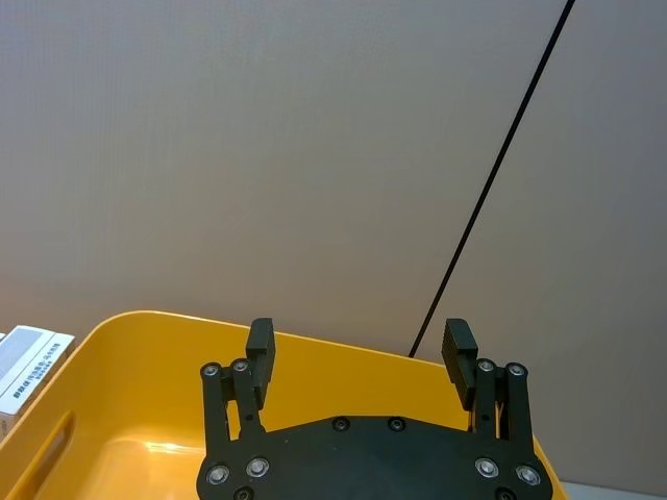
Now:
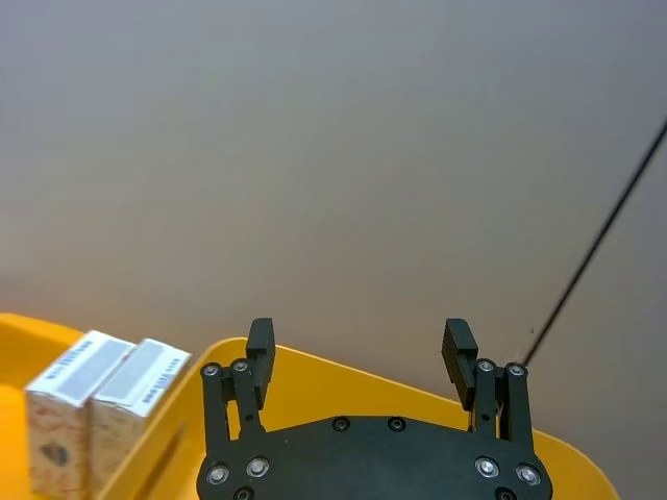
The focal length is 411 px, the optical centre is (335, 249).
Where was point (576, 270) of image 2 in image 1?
[473, 209]
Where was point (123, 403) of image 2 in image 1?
out of view
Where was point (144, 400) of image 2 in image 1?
[15, 395]
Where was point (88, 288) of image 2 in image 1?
out of view
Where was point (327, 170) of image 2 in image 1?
[207, 117]
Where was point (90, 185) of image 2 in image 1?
out of view
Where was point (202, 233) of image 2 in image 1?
[73, 200]
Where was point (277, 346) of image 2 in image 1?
[177, 317]
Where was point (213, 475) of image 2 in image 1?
on the gripper
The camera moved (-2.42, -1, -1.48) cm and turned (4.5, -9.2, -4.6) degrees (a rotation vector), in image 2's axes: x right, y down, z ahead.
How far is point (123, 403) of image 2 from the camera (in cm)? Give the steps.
Same point in image 1: out of view, so can't triangulate
Estimated depth: about 24.5 cm
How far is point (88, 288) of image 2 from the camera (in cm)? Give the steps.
Same point in image 1: out of view, so can't triangulate
Estimated depth: about 33.4 cm
